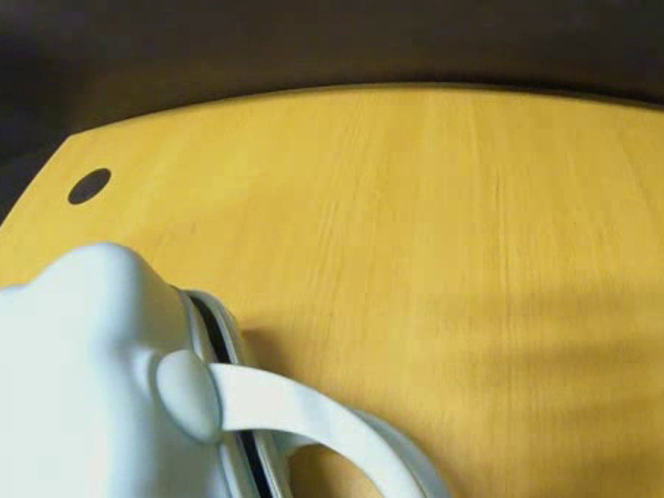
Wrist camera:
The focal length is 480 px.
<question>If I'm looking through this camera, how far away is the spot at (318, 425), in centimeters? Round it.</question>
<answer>approx. 15 cm</answer>
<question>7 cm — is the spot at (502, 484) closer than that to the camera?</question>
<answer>no</answer>
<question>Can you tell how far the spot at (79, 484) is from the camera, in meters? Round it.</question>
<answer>approx. 0.13 m</answer>
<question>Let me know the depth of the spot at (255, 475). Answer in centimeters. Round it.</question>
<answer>approx. 16 cm</answer>
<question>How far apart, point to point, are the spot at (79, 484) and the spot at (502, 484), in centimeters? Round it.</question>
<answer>approx. 18 cm</answer>
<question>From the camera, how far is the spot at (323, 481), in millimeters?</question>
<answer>approx. 201 mm</answer>
